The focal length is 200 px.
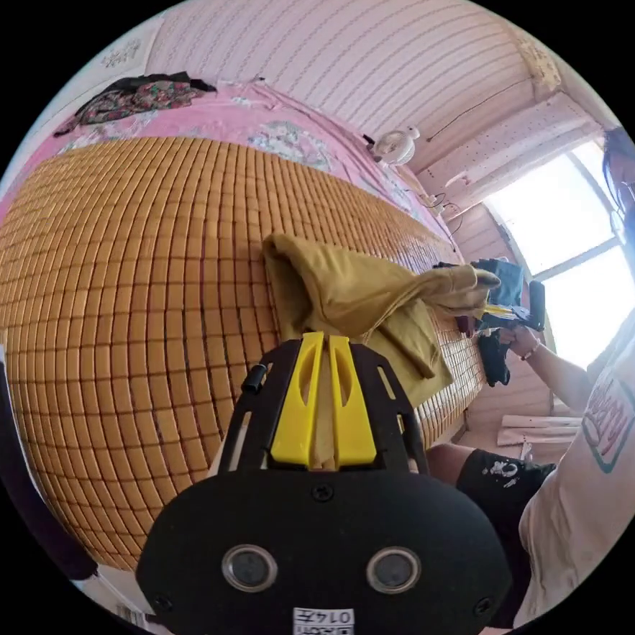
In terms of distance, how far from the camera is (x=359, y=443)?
6.1cm

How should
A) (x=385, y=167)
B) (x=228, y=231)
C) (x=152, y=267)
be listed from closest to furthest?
(x=152, y=267) → (x=228, y=231) → (x=385, y=167)

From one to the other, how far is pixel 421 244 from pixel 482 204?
1.42 m

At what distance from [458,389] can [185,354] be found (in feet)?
2.40

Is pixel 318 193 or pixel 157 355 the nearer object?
pixel 157 355

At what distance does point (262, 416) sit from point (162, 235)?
12.70 inches

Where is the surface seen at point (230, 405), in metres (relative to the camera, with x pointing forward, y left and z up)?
(0.221, 0.108, -0.106)

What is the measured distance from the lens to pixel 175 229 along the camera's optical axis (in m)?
0.26

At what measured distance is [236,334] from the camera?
258 mm

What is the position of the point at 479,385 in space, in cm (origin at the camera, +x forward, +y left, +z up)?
(66.3, -69.3, -28.1)

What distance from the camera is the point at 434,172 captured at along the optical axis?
1.57m

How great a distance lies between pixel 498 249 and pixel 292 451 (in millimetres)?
2141

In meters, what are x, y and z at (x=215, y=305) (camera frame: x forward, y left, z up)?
(0.257, 0.139, 0.017)

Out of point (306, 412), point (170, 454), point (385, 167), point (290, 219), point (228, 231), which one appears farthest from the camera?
point (385, 167)

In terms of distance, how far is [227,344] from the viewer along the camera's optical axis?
0.809 feet

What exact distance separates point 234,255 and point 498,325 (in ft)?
2.89

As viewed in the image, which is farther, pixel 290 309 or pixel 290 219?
pixel 290 219

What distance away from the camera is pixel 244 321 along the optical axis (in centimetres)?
27.1

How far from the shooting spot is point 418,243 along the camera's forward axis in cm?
75.0

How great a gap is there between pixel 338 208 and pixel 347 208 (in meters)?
0.04

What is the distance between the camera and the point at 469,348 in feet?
2.31

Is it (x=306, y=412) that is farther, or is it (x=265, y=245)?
(x=265, y=245)

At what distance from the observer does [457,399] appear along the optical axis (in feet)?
1.71
